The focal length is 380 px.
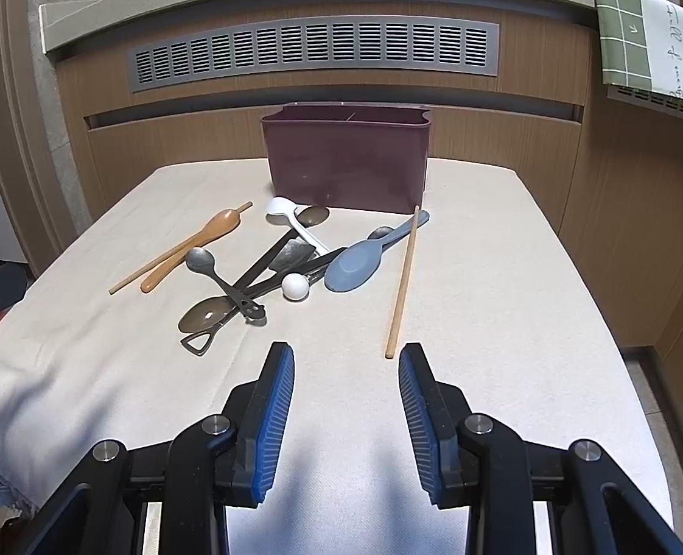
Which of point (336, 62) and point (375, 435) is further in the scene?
point (336, 62)

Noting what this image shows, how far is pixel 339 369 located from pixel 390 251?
14.7 centimetres

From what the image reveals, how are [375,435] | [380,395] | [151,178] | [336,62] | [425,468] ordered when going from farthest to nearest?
[151,178] → [336,62] → [380,395] → [375,435] → [425,468]

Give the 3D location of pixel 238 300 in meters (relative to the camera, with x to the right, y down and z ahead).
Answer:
(-0.085, 0.019, 0.302)

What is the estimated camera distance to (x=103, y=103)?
53.8 cm

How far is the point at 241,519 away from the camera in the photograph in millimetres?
166

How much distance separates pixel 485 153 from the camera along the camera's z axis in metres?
0.522

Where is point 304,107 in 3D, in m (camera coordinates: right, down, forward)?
(-0.047, -0.213, 0.438)

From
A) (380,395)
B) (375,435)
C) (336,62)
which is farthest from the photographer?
(336,62)

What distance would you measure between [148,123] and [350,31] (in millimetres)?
379

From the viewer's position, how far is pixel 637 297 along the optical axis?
0.635m

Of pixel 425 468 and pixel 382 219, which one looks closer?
pixel 425 468

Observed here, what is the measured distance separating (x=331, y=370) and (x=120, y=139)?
2.006ft

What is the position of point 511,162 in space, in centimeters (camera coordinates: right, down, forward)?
(26.5, -17.6, 52.2)

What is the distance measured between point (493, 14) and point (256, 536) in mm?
607

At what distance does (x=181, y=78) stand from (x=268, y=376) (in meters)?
0.585

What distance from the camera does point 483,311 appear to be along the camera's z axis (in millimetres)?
286

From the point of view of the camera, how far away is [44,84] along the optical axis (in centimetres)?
47.5

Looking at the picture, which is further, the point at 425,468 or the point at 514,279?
the point at 514,279

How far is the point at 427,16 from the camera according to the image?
0.415 meters

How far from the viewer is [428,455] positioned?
75 millimetres

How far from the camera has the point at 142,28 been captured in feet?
1.489

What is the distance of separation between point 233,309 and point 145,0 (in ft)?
1.669
